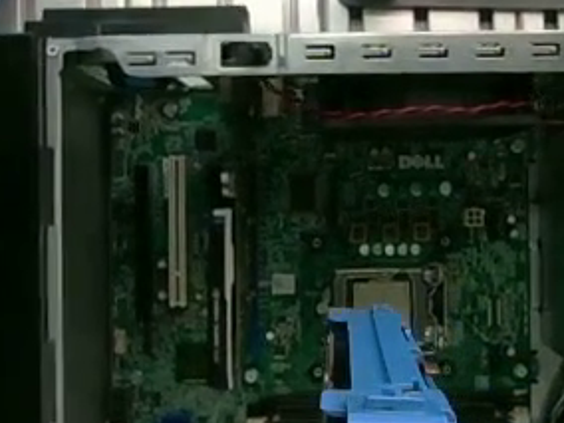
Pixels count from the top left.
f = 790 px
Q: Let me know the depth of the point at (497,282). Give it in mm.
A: Approximately 454 millimetres.
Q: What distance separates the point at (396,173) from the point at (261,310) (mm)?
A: Straight line: 111 millimetres.
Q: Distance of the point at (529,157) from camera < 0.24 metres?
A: no
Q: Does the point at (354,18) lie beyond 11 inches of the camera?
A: yes
